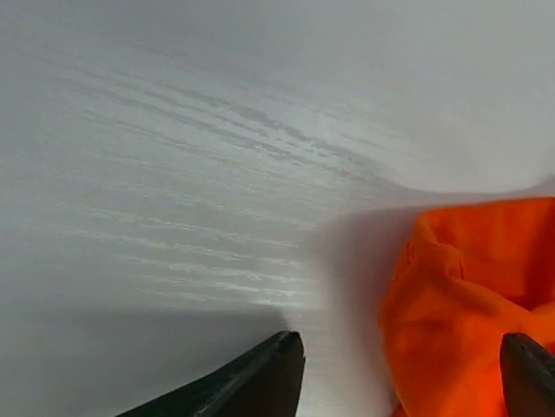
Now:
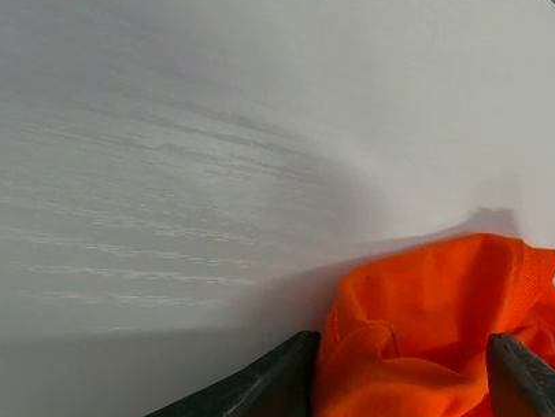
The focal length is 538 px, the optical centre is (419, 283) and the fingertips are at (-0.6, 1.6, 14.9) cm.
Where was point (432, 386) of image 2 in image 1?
[496, 319]
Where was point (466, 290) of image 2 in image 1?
[533, 247]
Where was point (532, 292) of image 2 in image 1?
out of view
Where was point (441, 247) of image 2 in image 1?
[512, 205]
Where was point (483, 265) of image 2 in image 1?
[550, 226]
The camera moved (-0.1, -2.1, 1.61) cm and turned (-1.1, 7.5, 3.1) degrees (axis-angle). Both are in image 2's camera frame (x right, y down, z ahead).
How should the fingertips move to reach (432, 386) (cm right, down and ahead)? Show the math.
Match in image 1: (496, 319)
Lens distortion: small
Without the rotation = (496, 319) rotated by (1.1, -7.5, -3.1) degrees = (427, 306)
Shift in y = 306 - 386 = -80 px
Pixels from centre = 306 - 283 = 23 px
Depth = (focal length * move down - pixels from centre * move ahead) / shift = (538 * (-2.1) - 23 * 1.61) / (-80) = (-1129.8 - 37.03) / (-80) = -1166.83 / (-80) = 14.6 cm
Right of the camera = (x - centre x) * depth / focal length = (432 - 419) * 14.6 / 538 = 0.4 cm
Down from the camera = (y - centre y) * depth / focal length = (386 - 283) * 14.6 / 538 = 2.8 cm
From the fingertips = (right, down, depth) - fingertips = (0.4, 2.8, 14.6) - (-0.6, 1.6, 14.9) = (1.0, 1.2, -0.3) cm
Is that point where the fingertips would close? yes
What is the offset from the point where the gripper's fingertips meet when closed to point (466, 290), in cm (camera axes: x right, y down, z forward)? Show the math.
Match in image 1: (533, 247)
Lens distortion: small
Without the rotation = (533, 247) rotated by (1.1, -7.5, -3.1) degrees = (459, 233)
Shift in y = 233 - 290 = -57 px
Pixels from centre = 233 - 283 = -50 px
Depth = (focal length * move down - pixels from centre * move ahead) / shift = (538 * (-2.1) - (-50) * 1.61) / (-57) = (-1129.8 - (-80.5)) / (-57) = -1049.3 / (-57) = 18.4 cm
Right of the camera = (x - centre x) * depth / focal length = (466 - 419) * 18.4 / 538 = 1.6 cm
Down from the camera = (y - centre y) * depth / focal length = (290 - 283) * 18.4 / 538 = 0.2 cm
From the fingertips = (right, down, depth) - fingertips = (1.6, 0.2, 18.4) - (-0.6, 1.6, 14.9) = (2.2, -1.4, 3.5) cm
Is that point where the fingertips would close? no
